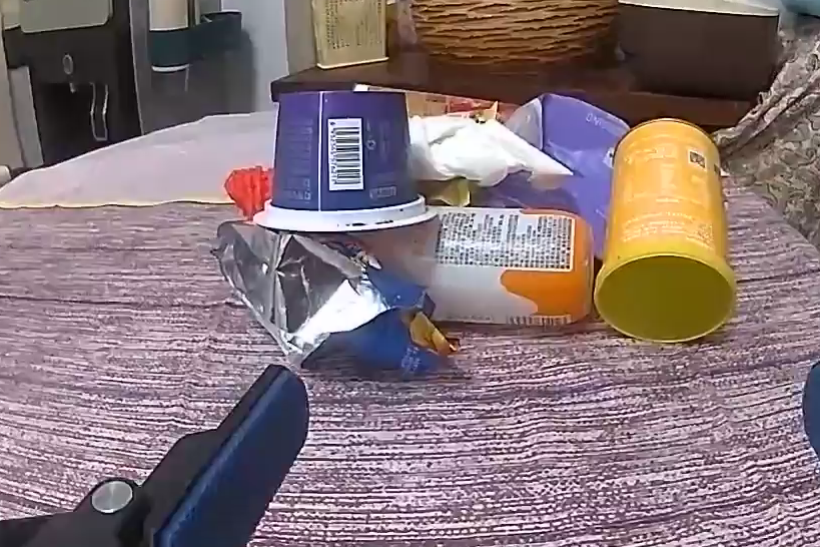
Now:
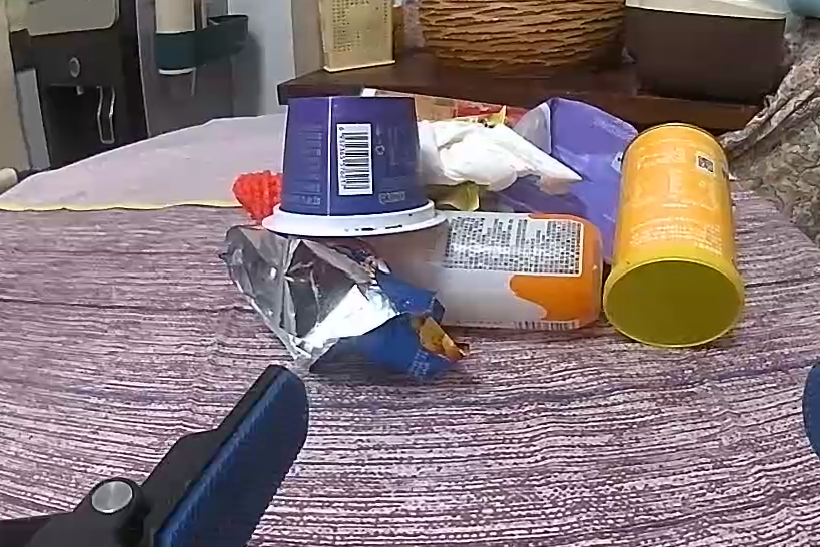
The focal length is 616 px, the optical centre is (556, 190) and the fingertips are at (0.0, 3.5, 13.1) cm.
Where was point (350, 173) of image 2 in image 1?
[341, 168]
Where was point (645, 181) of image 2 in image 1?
[637, 177]
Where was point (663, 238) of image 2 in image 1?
[654, 234]
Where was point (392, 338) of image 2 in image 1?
[384, 333]
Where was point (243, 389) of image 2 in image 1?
[238, 386]
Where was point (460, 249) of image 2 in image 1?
[451, 245]
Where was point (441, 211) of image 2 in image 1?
[432, 207]
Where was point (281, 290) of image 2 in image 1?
[272, 285]
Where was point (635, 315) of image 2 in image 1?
[627, 310]
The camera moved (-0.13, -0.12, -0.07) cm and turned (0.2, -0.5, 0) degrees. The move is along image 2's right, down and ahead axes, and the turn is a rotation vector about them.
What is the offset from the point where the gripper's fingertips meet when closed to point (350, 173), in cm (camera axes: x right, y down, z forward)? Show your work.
Match in image 1: (341, 168)
Lens distortion: small
With the camera's turn undone = (341, 168) rotated by (-0.2, 0.5, 0) degrees = (347, 170)
Shift in x = 347 - 350 = -3 px, too small to triangulate
Depth ≈ 26.0 cm
Right of the camera ≈ -9.0 cm
Down from the camera ≈ -0.8 cm
Offset = (right, down, depth) - fingertips = (-9.0, -0.8, 26.0) - (0.0, 3.5, 13.1) = (-9.0, -4.3, 12.9) cm
If I closed now, would that point be between the fingertips? no
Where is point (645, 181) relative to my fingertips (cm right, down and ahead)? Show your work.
Match in image 1: (637, 177)
Lens distortion: small
With the camera's turn undone = (637, 177) rotated by (-0.2, 0.5, 0) degrees = (642, 179)
Shift in x = 642 - 645 = -3 px, too small to triangulate
Depth ≈ 32.8 cm
Right of the camera = (x - centre x) · depth / focal length = (645 - 556) · 32.8 / 616 = 4.7 cm
Down from the camera = (y - centre y) · depth / focal length = (181 - 190) · 32.8 / 616 = -0.5 cm
Offset = (right, down, depth) - fingertips = (4.7, -0.5, 32.8) - (0.0, 3.5, 13.1) = (4.7, -4.0, 19.7) cm
If I closed now, would that point be between the fingertips? no
